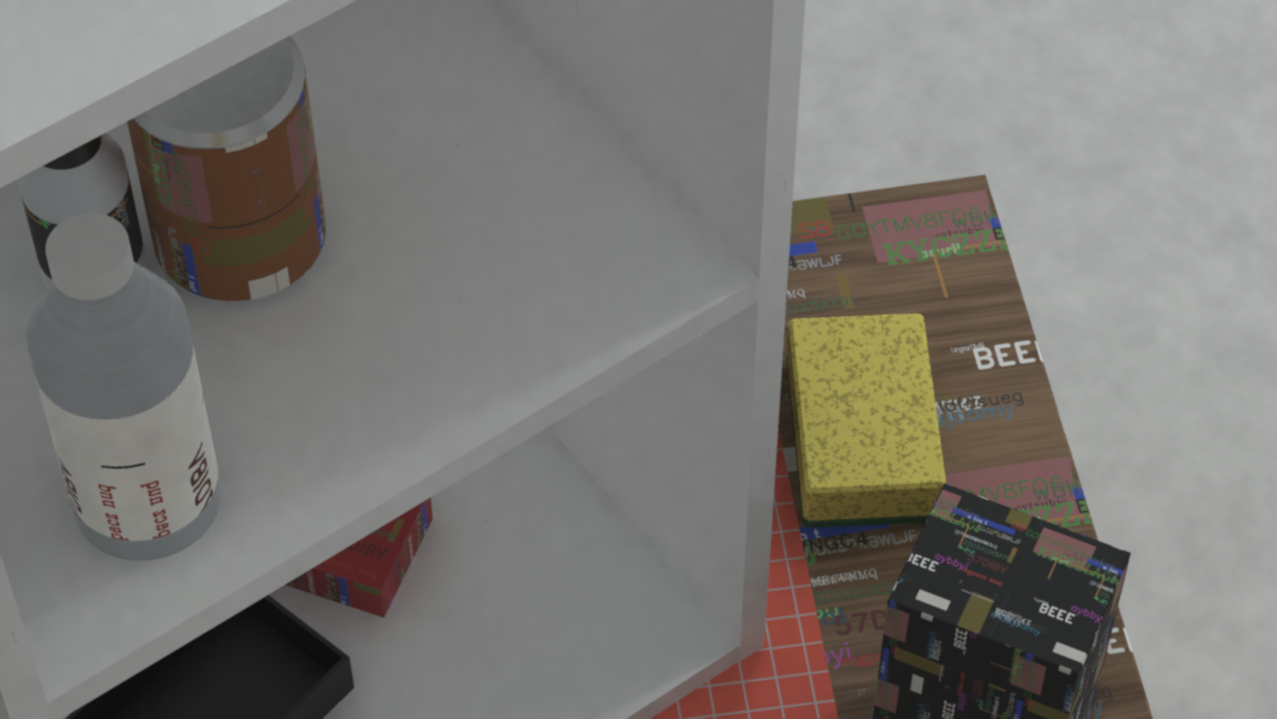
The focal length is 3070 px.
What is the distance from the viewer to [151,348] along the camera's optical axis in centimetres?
113.2

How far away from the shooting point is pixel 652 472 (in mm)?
1536

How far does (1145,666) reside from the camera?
8.510 ft

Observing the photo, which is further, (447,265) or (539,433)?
(539,433)

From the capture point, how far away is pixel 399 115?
136.1 cm

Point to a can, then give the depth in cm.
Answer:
(234,179), 123.1 cm

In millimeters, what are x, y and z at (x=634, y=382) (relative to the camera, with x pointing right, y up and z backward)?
(-2, -11, -1495)

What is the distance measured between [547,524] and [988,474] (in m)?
0.24

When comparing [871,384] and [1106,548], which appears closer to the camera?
[1106,548]

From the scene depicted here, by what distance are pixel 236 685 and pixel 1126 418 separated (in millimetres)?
1367

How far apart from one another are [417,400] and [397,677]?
310 millimetres

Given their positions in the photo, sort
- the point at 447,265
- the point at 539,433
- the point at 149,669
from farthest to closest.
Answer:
1. the point at 539,433
2. the point at 149,669
3. the point at 447,265

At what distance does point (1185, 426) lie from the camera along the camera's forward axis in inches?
107.79

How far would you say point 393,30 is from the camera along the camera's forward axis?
1391 mm

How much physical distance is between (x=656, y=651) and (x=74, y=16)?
65.2cm

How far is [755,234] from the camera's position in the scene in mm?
1288

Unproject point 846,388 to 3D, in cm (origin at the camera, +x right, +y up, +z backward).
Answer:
(11.0, -1.5, -162.4)

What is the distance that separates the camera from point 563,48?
1.36m
